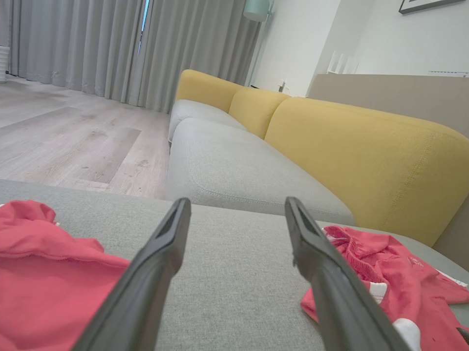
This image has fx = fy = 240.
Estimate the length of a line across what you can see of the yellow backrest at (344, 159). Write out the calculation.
Real size ≈ 110.0 cm
Endpoints: (264, 137), (467, 194)
Size in the image = √((467 - 264)² + (194 - 137)²) = 211 px
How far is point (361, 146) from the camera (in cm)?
86.1
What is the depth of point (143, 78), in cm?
315.2
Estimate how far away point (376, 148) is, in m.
0.80
